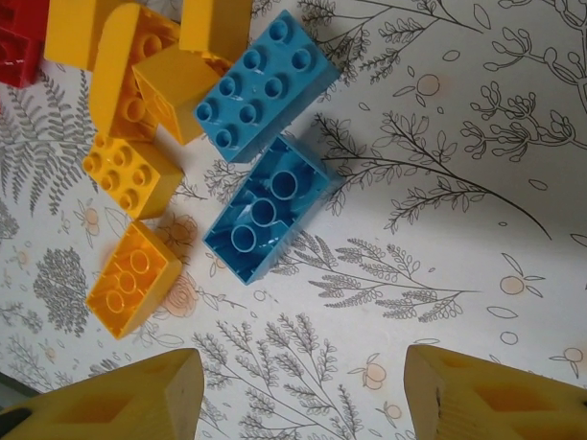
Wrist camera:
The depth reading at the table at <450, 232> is 16cm.
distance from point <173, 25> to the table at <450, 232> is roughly 17cm
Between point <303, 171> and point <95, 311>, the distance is 15cm.
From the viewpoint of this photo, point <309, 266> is 19cm away.
